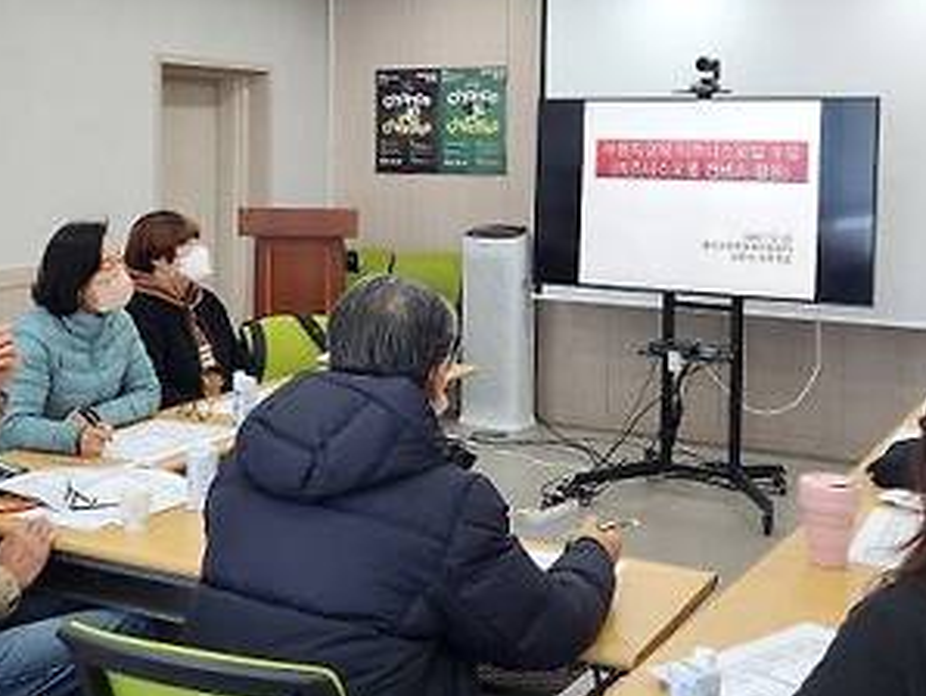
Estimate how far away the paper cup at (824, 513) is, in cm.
234.6
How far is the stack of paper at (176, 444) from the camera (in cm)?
322.5
